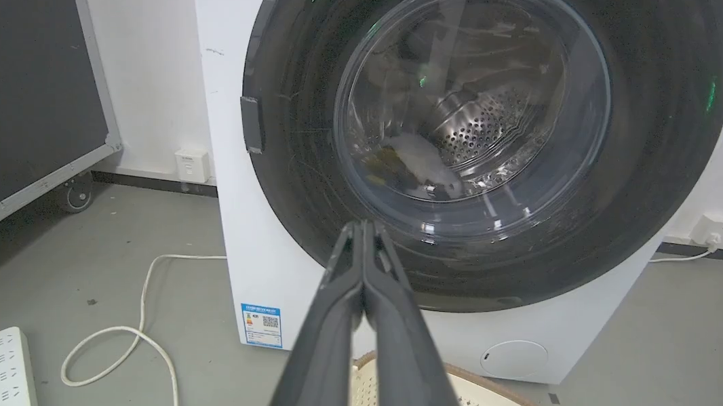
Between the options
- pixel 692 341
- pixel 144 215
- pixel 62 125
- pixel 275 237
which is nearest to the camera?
pixel 275 237

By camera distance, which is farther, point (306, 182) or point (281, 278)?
point (281, 278)

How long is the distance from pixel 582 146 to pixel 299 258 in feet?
1.338

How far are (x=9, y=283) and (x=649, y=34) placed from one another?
4.020 feet

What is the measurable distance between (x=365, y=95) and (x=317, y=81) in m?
0.062

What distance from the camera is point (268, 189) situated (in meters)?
0.414

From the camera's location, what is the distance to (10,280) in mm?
744

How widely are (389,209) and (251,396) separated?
41.4cm

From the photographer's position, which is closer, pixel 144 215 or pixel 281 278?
pixel 281 278

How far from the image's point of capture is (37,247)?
85.4 centimetres

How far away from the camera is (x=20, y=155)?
0.742 metres

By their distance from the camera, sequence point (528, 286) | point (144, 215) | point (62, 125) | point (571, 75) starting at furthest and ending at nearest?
point (144, 215) > point (62, 125) > point (528, 286) > point (571, 75)

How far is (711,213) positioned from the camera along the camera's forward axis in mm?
969

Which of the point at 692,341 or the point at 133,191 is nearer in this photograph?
the point at 692,341

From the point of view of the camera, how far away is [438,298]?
0.449 metres

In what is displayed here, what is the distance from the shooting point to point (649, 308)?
825 mm

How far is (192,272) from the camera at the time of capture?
2.683 ft

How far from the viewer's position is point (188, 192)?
44.80 inches

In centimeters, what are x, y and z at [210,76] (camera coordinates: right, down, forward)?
(-17.3, -14.4, 37.9)

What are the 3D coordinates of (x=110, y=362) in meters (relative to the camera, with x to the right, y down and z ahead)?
(-0.468, 0.299, 0.599)

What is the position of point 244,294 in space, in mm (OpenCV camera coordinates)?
(-197, 154, 552)

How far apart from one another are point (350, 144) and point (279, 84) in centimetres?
11.3

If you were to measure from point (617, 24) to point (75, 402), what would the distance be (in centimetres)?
91.0
